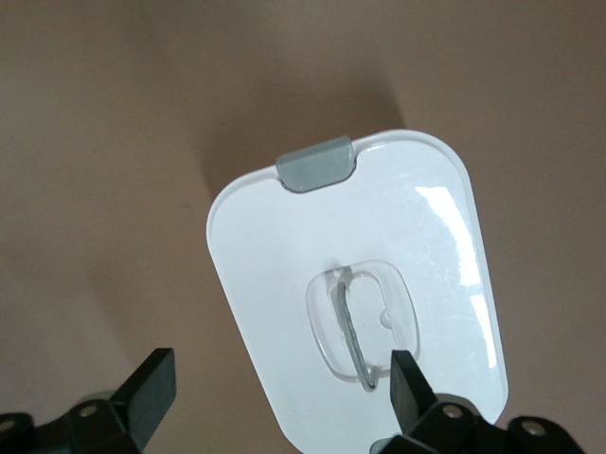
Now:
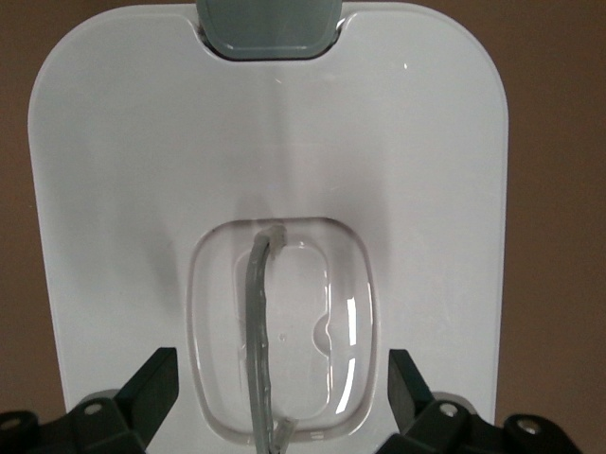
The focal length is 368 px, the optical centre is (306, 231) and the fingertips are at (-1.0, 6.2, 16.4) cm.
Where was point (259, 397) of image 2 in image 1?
[357, 358]
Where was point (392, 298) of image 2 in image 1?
[420, 294]
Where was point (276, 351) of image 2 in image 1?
[361, 333]
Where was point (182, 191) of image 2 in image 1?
[292, 263]
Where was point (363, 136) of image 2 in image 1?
[382, 213]
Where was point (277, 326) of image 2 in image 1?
[359, 320]
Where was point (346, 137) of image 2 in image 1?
[372, 216]
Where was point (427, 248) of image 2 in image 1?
[434, 263]
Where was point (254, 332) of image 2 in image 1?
[347, 326]
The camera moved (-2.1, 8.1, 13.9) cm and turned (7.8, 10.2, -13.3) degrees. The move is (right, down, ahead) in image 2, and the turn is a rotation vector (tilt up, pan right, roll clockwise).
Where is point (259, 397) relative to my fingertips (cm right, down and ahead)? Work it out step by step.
Match in image 1: (357, 358)
Lens distortion: small
Without the rotation = (357, 358) rotated by (-7.8, -10.2, 13.3) degrees = (254, 418)
Parallax in y = 418 - 397 = 21 px
Pixels from centre = 418 - 231 = 187 px
Depth = (focal length * move down - pixels from centre * move ahead) / parallax = (368 * 8.1 - 187 * 13.9) / 21 = (2980.8 - 2599.3) / 21 = 381.5 / 21 = 18.2 cm
Right of the camera = (x - centre x) * depth / focal length = (259 - 306) * 18.2 / 368 = -2.3 cm
Down from the camera = (y - centre y) * depth / focal length = (397 - 231) * 18.2 / 368 = 8.2 cm
Offset = (right, down, depth) - fingertips = (-2.3, 8.2, 18.2) - (-1.0, 6.2, 16.4) = (-1.3, 2.0, 1.8) cm
Between the fingers? no
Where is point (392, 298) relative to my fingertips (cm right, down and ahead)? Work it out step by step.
Match in image 1: (420, 294)
Lens distortion: small
Without the rotation = (420, 294) rotated by (-7.8, -10.2, 13.3) degrees = (331, 361)
Parallax in y = 361 - 298 = 63 px
Pixels from centre = 361 - 231 = 130 px
Depth = (focal length * move down - pixels from centre * move ahead) / parallax = (368 * 8.1 - 130 * 13.9) / 63 = (2980.8 - 1807) / 63 = 1173.8 / 63 = 18.6 cm
Right of the camera = (x - centre x) * depth / focal length = (392 - 306) * 18.6 / 368 = 4.3 cm
Down from the camera = (y - centre y) * depth / focal length = (298 - 231) * 18.6 / 368 = 3.4 cm
Offset = (right, down, depth) - fingertips = (4.3, 3.4, 18.6) - (-1.0, 6.2, 16.4) = (5.3, -2.8, 2.2) cm
Between the fingers? no
